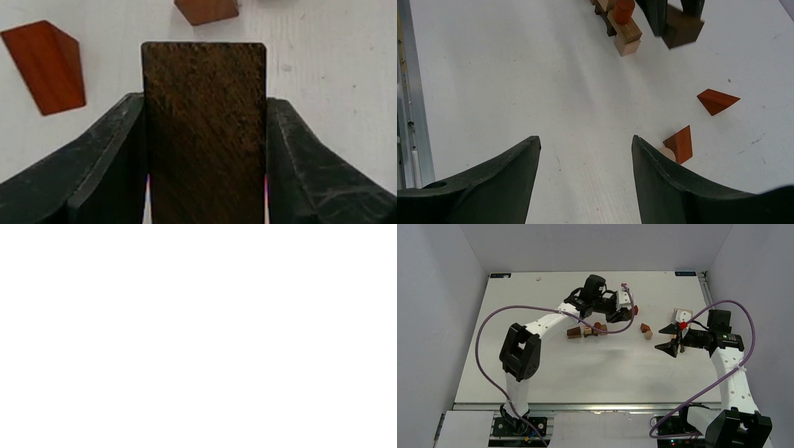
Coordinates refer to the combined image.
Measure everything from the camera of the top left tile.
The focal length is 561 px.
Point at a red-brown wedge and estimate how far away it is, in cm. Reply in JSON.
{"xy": [44, 67], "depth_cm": 32.1}
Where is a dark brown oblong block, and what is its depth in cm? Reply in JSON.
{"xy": [202, 157], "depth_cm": 14.1}
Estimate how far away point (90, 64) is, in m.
0.342
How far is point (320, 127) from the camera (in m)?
0.307
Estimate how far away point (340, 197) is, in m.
0.081
